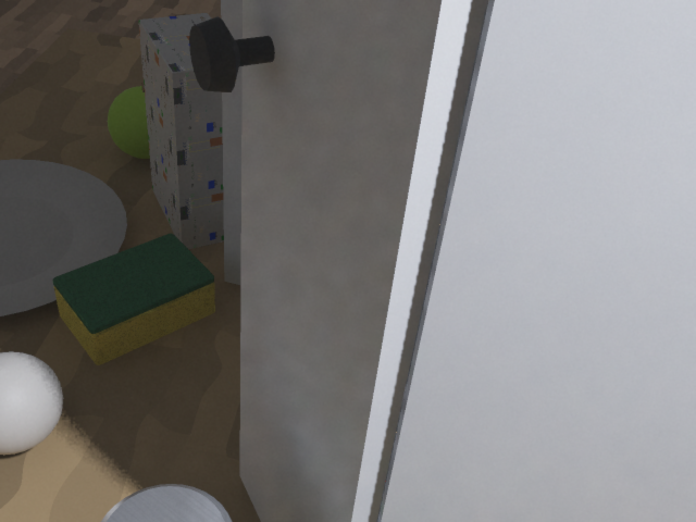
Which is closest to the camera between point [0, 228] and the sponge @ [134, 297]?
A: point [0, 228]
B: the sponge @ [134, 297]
B
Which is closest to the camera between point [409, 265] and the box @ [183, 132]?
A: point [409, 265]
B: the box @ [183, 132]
A
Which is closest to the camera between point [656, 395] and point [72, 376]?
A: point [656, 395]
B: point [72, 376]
A
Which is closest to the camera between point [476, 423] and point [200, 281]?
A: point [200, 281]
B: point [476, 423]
B
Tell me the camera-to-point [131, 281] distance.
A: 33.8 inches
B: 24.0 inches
B
